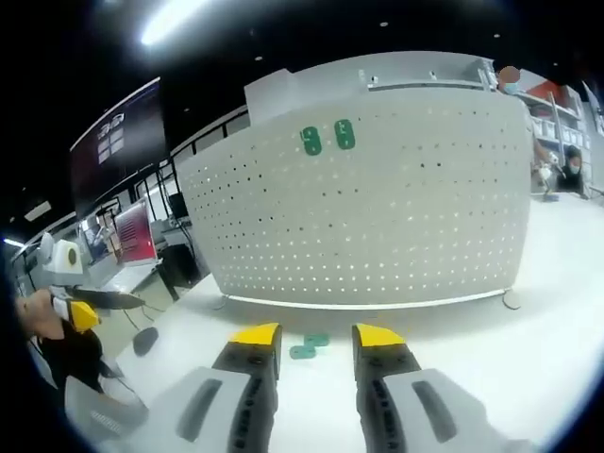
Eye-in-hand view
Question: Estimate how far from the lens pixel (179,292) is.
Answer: Looks like 86.1 inches.

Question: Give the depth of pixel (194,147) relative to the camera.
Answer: It's roughly 155.2 inches from the lens.

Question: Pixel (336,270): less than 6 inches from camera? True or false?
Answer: false

